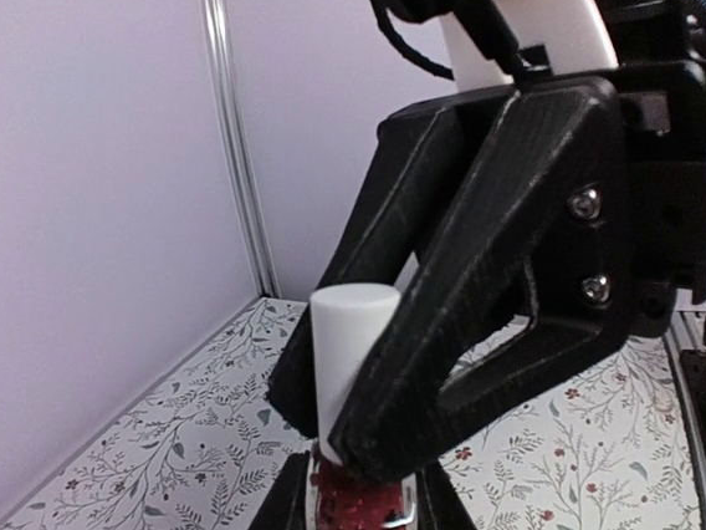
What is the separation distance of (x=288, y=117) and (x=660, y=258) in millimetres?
687

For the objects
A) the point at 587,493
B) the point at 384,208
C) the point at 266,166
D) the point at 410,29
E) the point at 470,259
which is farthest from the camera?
the point at 266,166

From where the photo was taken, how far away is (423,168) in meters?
0.096

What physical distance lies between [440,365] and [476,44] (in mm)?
81

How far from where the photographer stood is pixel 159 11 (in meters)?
0.558

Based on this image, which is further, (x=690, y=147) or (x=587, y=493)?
(x=587, y=493)

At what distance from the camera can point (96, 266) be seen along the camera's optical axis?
520 mm

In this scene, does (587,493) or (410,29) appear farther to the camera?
(410,29)

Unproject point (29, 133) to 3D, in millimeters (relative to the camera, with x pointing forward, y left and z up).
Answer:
(405, 405, 161)

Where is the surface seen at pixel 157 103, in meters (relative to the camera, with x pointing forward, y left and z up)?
(0.593, 0.312, 0.254)

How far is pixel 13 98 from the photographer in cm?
37.6

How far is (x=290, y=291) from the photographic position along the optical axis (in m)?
0.860

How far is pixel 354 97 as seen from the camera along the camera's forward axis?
634mm

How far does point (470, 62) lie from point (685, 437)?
476 millimetres

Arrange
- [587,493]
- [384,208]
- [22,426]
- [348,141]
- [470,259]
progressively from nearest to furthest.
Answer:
1. [470,259]
2. [384,208]
3. [587,493]
4. [22,426]
5. [348,141]

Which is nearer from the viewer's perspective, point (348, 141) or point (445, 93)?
point (445, 93)

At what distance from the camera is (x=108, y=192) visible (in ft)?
1.743

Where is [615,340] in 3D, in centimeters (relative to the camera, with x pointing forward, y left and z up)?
(8.7, -6.3, -1.8)

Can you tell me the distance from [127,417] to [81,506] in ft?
0.534

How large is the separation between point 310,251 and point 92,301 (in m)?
0.406

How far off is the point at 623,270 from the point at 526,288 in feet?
0.078

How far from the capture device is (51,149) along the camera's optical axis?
440 mm

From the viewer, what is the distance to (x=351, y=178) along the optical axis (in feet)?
2.287
